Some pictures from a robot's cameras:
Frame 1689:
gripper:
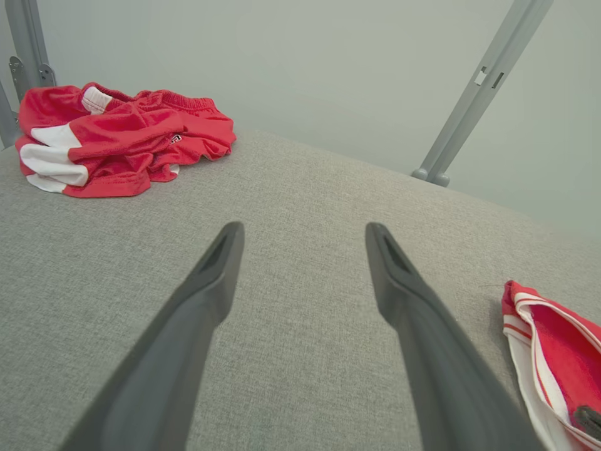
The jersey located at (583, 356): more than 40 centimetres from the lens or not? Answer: no
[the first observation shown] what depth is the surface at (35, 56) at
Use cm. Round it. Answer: around 61 centimetres
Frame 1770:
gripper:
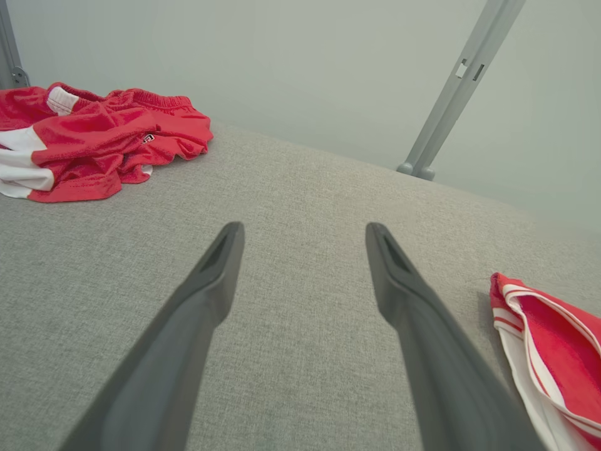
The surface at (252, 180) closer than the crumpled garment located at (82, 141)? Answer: no
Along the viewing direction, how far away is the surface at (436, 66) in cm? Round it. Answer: around 61 centimetres
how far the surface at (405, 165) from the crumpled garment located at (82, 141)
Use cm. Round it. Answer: around 67 centimetres
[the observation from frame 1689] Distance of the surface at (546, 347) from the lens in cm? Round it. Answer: around 24 centimetres
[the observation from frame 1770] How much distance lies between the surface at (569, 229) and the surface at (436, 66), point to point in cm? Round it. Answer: around 39 centimetres
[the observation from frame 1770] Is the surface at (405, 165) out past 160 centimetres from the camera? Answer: no
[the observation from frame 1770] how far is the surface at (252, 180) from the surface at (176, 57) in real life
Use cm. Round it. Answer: around 46 centimetres
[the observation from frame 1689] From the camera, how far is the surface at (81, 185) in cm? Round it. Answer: around 26 centimetres
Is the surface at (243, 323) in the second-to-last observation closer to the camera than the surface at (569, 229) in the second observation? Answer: yes
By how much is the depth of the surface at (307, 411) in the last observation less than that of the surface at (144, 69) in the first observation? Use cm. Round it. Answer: 46 centimetres
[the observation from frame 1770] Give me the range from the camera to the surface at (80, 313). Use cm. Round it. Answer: around 19 centimetres
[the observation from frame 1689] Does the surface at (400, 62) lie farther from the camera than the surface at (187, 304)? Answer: yes
